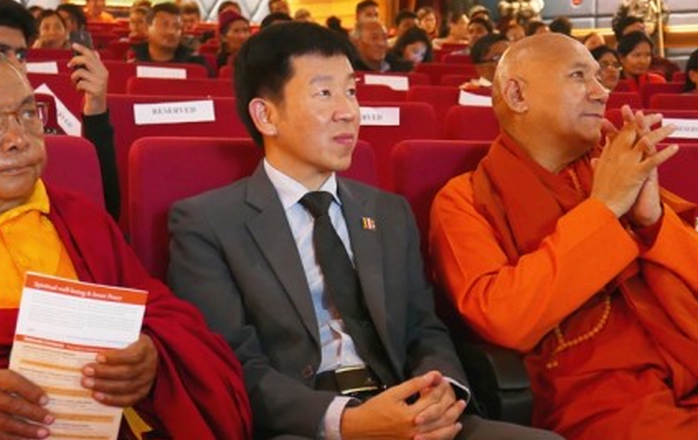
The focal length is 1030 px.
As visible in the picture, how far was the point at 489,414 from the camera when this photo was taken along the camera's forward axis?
167 cm

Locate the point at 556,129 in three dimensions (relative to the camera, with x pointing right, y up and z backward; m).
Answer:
(0.40, 0.17, -2.01)

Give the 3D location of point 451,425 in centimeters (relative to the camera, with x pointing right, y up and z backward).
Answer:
(15, -31, -154)

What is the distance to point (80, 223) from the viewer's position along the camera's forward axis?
1669mm

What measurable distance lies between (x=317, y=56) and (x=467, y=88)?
275 centimetres

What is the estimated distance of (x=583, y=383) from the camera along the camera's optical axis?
178 cm

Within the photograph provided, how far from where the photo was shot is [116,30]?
31.8 ft

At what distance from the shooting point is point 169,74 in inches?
162

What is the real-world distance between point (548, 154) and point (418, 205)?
10.9 inches

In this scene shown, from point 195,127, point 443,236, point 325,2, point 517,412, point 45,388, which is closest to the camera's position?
point 45,388

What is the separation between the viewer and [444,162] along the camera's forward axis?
2131mm

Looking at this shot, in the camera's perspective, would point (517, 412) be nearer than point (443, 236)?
Yes

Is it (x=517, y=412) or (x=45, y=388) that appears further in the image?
(x=517, y=412)

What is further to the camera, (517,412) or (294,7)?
(294,7)

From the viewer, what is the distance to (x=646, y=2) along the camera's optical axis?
10880mm

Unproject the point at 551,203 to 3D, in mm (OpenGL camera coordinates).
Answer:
(377, 30, -1925)

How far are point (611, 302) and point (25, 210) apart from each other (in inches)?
40.4

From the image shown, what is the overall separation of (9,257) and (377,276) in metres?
0.60

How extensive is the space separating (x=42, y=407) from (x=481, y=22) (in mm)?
7500

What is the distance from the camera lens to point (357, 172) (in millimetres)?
2097

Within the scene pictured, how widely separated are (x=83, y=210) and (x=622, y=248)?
911mm

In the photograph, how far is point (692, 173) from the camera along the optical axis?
7.41 feet

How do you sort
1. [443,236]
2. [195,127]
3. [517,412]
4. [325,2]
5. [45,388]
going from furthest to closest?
[325,2] → [195,127] → [443,236] → [517,412] → [45,388]
